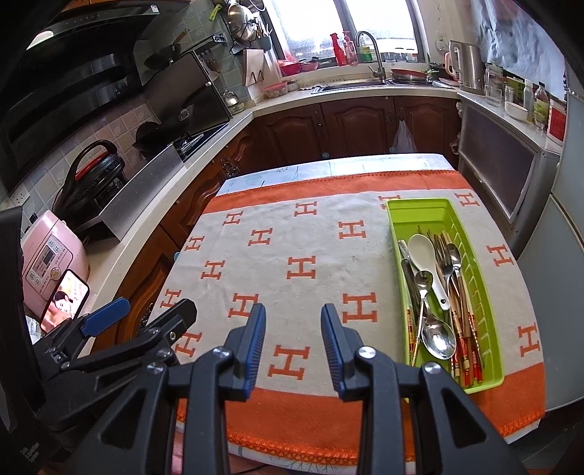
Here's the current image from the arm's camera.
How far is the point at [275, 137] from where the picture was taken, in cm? 108.4 cm
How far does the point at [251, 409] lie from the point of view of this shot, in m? 0.226 m
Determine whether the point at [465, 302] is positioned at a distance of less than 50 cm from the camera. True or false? true
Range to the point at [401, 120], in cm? 87.7 cm
